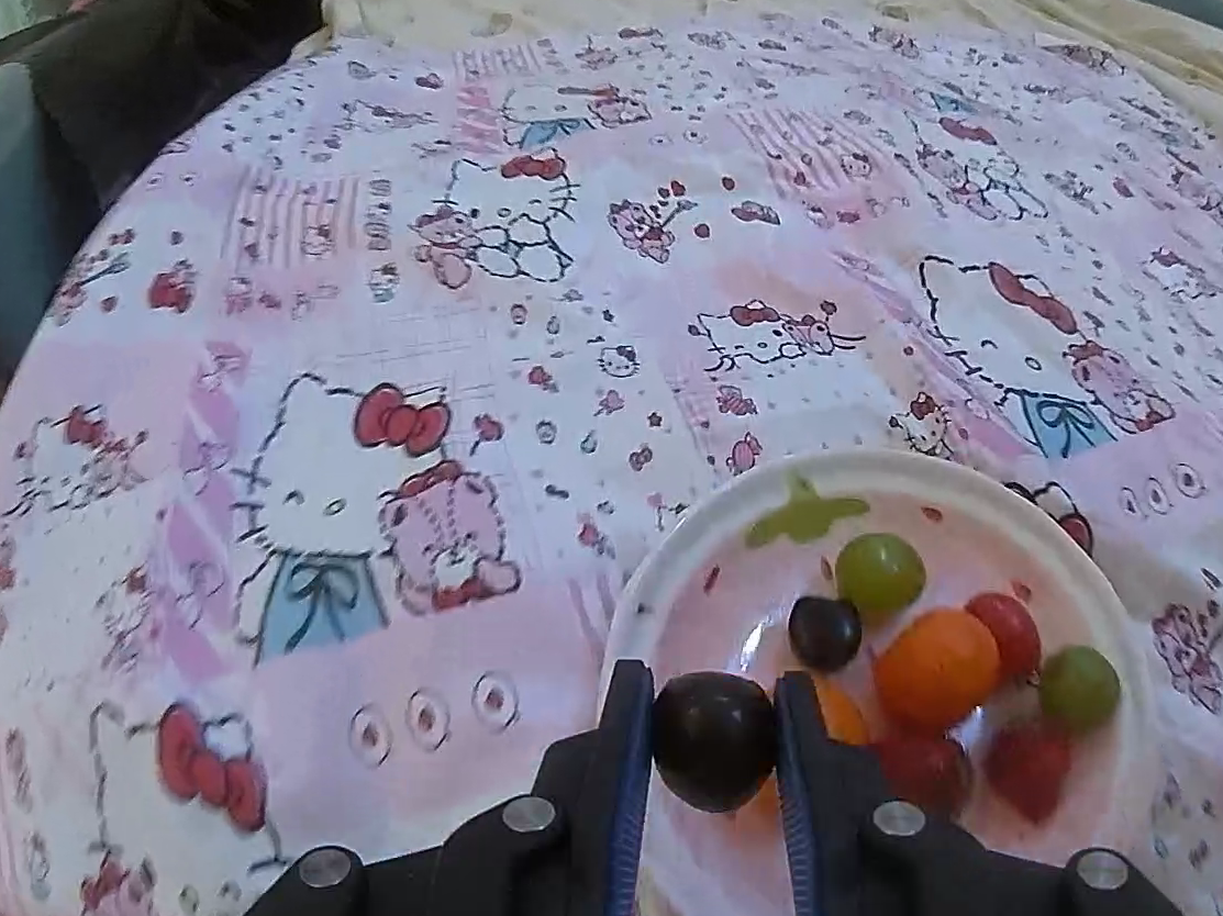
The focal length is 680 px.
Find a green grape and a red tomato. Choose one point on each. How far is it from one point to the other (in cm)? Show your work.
Green grape: at (879, 572), depth: about 22.8 cm
Red tomato: at (1008, 617), depth: about 22.2 cm
Offset across the image: about 5.0 cm
Depth offset = 22.8 - 22.2 = 0.6 cm
Distance = sqrt(offset across the image^2 + depth offset^2) = sqrt(5.0^2 + 0.6^2) = 5.0 cm
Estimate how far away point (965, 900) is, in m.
0.062
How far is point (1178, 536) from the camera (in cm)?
25.3
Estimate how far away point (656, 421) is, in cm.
26.3
